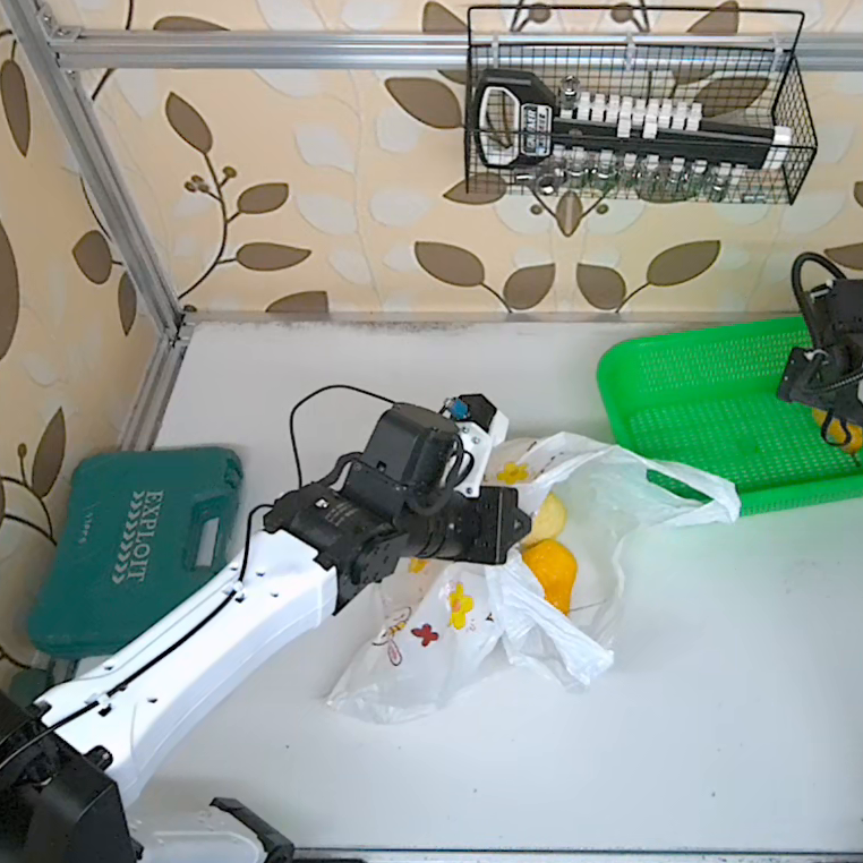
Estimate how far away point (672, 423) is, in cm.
111.3
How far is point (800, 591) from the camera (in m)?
0.960
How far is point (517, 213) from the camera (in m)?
1.135
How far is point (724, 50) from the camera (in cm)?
92.1
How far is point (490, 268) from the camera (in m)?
1.207
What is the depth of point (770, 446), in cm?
108.8
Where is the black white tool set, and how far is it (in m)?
(523, 119), 0.855 m
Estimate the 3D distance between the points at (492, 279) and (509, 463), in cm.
42.8
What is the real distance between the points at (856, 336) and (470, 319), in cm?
59.0
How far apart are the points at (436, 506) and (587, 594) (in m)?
0.360
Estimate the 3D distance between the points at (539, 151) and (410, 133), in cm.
22.6
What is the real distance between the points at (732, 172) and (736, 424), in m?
0.362
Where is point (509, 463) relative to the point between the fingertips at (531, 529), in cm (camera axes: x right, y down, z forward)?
-2.2, -5.8, 7.5
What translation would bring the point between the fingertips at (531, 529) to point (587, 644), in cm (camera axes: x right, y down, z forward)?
4.6, 8.5, -9.0
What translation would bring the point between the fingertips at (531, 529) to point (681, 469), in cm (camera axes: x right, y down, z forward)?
15.2, -5.4, 4.2
